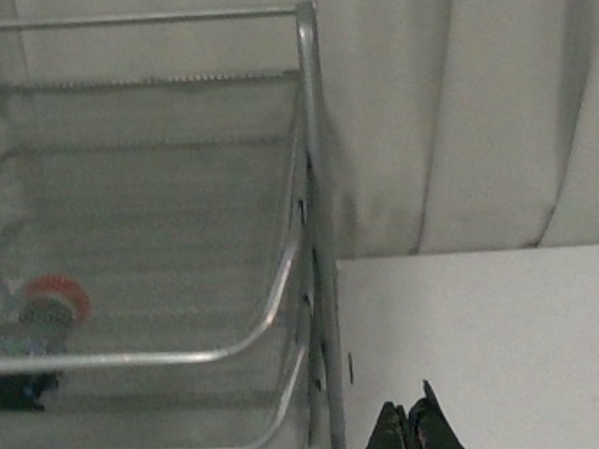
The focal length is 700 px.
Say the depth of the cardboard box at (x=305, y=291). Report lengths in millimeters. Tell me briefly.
The camera can't see the cardboard box from here.
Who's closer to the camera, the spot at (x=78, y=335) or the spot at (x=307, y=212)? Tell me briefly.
Closer: the spot at (x=78, y=335)
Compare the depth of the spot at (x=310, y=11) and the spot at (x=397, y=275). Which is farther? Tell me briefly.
The spot at (x=397, y=275) is the more distant one.
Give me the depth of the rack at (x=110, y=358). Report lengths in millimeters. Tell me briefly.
About 288 millimetres.
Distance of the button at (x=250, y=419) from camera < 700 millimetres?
This photo doesn't show any button.
